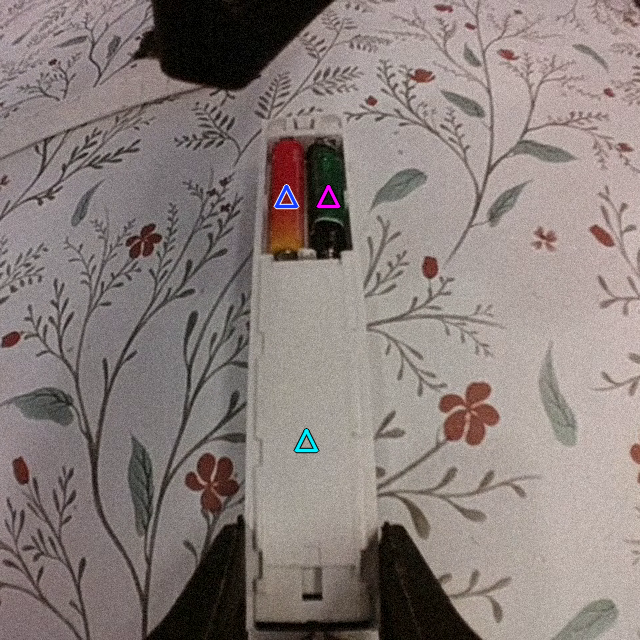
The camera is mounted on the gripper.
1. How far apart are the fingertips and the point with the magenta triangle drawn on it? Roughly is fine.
I estimate 9 centimetres.
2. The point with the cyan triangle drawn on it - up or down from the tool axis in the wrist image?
Looks like up.
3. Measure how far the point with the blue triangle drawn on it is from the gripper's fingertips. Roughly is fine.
Around 9 centimetres to the point with the blue triangle drawn on it.
